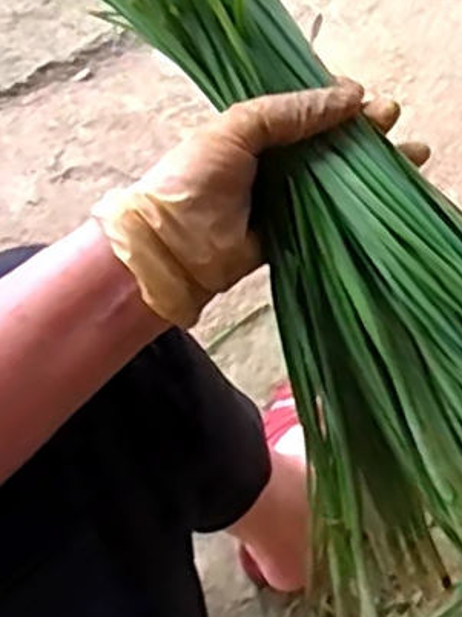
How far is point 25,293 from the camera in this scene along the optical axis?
0.386 m

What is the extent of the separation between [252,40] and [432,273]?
13.0 centimetres

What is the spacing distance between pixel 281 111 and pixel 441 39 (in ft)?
2.499

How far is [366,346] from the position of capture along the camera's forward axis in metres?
0.390

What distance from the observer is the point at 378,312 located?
381 mm

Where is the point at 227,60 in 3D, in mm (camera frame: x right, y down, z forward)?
(-2, -109, 391)

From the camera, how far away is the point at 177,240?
0.379 meters

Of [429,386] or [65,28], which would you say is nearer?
[429,386]

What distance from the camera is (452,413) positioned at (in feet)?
1.222

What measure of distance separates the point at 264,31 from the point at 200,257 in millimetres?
106

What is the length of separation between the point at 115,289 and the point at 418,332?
0.417 feet

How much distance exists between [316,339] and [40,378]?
0.388ft

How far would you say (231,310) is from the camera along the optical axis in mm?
885

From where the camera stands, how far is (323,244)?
0.390 metres

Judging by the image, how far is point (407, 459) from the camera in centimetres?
39.7

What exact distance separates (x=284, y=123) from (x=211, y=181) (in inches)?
1.61

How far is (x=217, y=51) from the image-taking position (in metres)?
0.391

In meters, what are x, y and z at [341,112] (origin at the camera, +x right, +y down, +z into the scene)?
(0.048, -0.085, 0.385)

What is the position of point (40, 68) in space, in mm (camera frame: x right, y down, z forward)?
(-231, -293, 1104)
